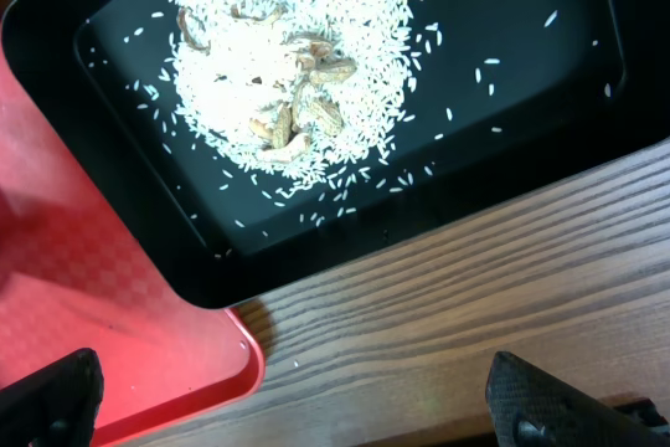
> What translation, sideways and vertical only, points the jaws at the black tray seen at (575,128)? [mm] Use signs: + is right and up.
141, 31
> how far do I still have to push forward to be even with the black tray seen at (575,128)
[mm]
132
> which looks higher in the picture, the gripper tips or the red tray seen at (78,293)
The red tray seen at (78,293)
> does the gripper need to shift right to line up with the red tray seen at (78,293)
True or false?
False
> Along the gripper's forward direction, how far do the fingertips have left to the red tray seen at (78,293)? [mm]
187
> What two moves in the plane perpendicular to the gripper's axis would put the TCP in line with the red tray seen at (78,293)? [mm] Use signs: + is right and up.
-168, -108
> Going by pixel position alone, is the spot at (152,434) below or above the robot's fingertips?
Below
